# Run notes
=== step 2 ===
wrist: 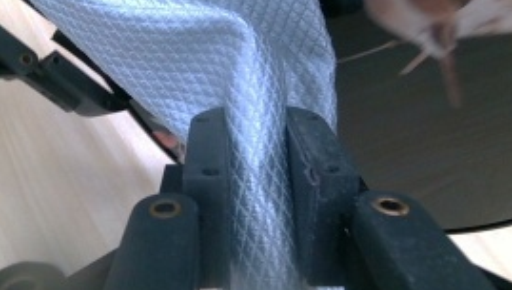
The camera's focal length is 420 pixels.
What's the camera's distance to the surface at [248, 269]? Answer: 3.1 inches
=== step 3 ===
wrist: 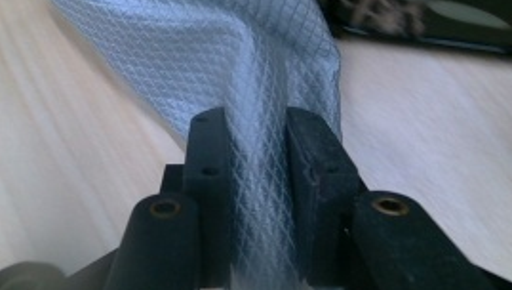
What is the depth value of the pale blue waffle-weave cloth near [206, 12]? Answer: 3.5 inches
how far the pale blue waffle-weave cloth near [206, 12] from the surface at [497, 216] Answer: 3.7 inches
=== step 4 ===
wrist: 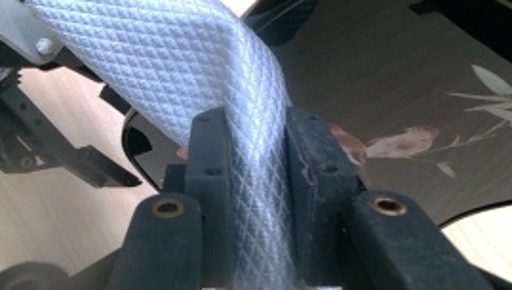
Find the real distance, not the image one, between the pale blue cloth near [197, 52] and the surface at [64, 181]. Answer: 10.2 inches
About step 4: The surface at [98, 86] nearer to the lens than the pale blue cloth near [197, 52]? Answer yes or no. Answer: no
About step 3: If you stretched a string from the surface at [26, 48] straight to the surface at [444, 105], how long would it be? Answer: 5.2 inches
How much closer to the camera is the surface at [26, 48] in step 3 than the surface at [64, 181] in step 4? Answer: 7.0 inches
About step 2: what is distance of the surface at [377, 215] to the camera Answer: 2.5 inches
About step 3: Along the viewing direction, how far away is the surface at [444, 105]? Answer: 4.8 inches
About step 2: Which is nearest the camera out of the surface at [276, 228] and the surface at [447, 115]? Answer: the surface at [276, 228]
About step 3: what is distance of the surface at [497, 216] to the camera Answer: 4.6 inches
